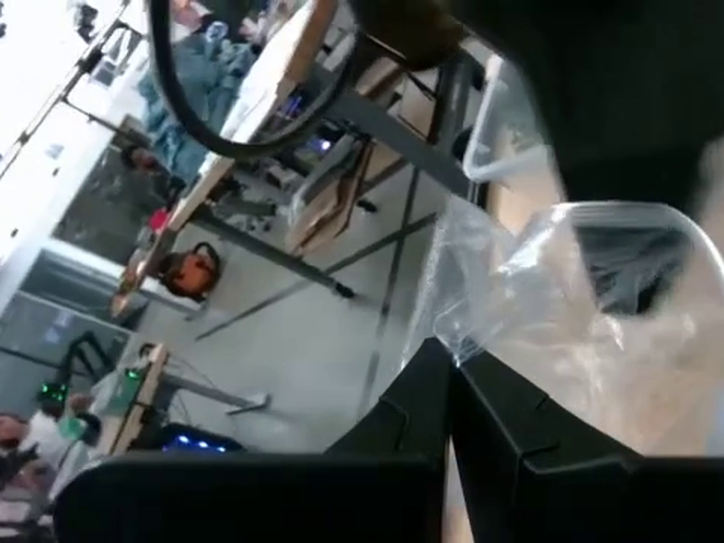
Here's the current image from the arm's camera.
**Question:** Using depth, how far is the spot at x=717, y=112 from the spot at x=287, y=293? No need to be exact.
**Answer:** About 375 centimetres

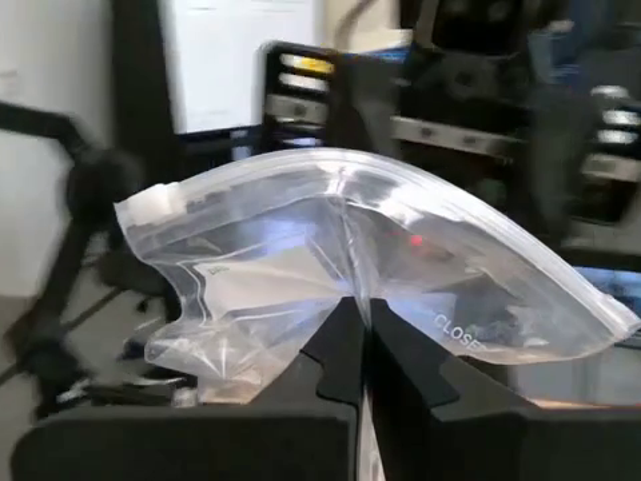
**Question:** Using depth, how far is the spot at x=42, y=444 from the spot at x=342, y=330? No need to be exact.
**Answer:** About 6 centimetres

